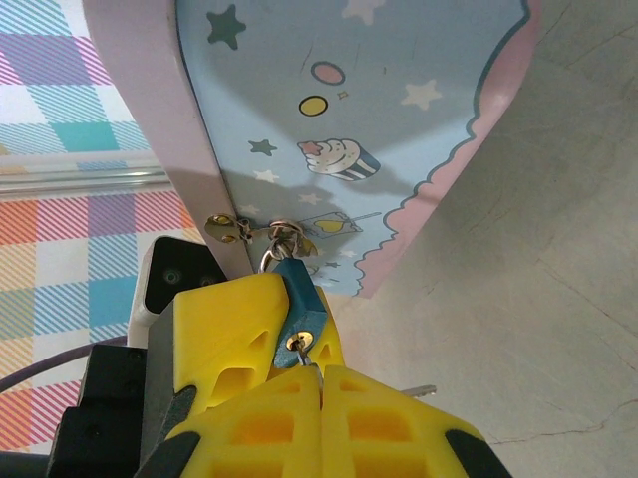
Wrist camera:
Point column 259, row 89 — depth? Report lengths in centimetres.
7.5 cm

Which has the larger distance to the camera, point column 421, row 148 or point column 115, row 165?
point column 115, row 165

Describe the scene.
A yellow gripper is at a padlock hanging from a metal latch on a pastel box decorated with stars and a cupcake. A colorful checkered surface is on the left, and a plain grey surface with fine cracks is on the right.

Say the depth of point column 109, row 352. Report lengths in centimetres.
15.6 cm

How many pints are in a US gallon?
Eight pints

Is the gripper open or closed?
Closed, or nearly so

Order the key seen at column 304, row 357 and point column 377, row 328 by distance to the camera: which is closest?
the key seen at column 304, row 357

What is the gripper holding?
It is holding a small blue padlock with a key in it.

